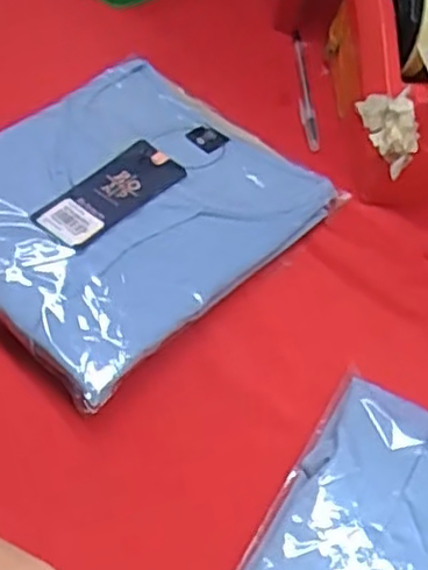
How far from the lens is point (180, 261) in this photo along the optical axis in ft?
1.710

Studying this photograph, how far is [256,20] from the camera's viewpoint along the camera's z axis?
2.373ft

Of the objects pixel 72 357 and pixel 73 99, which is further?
pixel 73 99

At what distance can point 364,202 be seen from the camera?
0.605 meters

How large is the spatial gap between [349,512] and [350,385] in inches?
3.87

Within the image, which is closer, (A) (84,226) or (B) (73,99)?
(A) (84,226)

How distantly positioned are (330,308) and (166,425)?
15.2cm

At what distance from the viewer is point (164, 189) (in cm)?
55.3

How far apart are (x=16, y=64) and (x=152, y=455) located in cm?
37.7

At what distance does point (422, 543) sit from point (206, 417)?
0.147 meters

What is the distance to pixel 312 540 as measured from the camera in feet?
1.356

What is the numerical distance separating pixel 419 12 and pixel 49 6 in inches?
13.21

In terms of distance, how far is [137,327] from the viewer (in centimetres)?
48.4

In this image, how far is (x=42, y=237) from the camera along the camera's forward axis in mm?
502

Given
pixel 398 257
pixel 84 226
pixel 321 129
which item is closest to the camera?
pixel 84 226

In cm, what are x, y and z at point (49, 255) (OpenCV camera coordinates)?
(-10.8, -1.9, 49.3)

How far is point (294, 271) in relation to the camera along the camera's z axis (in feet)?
1.829

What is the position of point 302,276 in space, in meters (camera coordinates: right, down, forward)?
(0.064, -0.005, 0.555)

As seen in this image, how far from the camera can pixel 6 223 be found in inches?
20.07

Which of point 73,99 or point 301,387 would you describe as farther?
point 73,99

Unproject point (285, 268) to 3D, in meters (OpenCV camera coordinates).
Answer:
(0.052, -0.011, 0.556)

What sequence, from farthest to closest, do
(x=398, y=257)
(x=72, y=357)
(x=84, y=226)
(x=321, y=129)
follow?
(x=321, y=129)
(x=398, y=257)
(x=84, y=226)
(x=72, y=357)

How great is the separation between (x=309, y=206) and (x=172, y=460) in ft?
0.758
